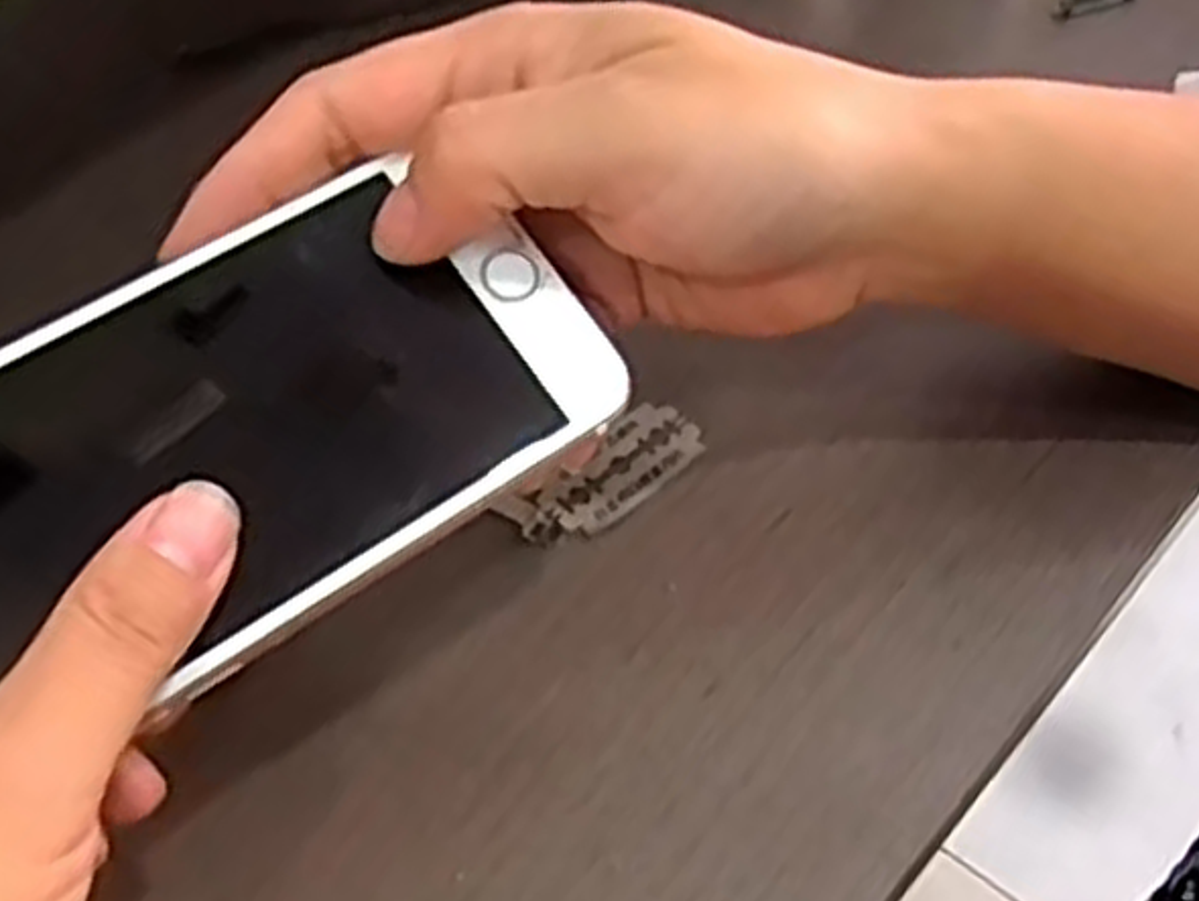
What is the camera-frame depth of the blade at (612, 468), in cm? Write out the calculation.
Opposite edges: (533, 539), (681, 412)
True size across the view ≈ 4.6 cm
Size in the image = √((681 - 533)² + (539 - 412)²) = 195 px
Focal length ≈ 1340 px
Depth = focal length × true size / size in the image = 1340 × 4.6 / 195 = 31.6 cm
